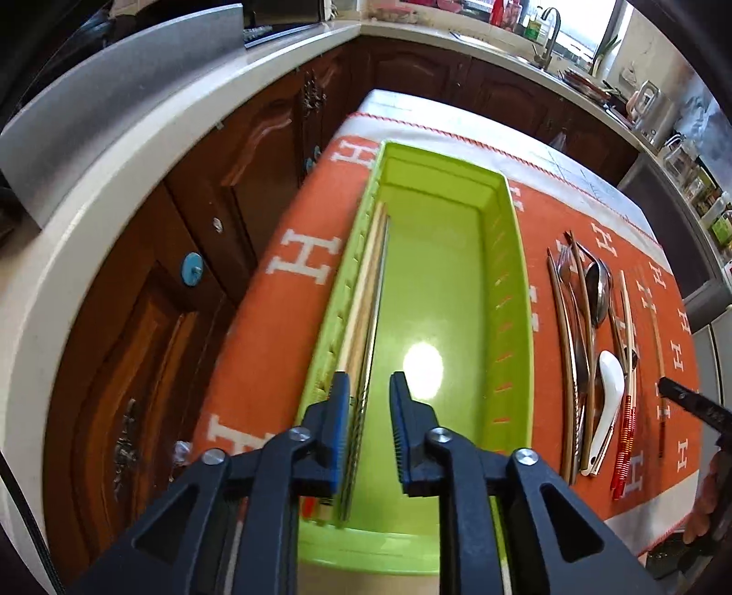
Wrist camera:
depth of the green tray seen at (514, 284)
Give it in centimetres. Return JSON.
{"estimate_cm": 17.2}
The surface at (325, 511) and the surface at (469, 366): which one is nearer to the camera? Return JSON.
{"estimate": "surface at (325, 511)"}
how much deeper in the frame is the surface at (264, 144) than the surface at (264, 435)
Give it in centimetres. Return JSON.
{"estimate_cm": 20.8}
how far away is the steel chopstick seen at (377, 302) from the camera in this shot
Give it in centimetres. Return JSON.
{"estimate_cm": 19.0}
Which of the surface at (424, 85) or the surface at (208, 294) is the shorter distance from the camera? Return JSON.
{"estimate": "surface at (208, 294)"}
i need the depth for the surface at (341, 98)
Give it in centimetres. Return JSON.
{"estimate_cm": 65.5}
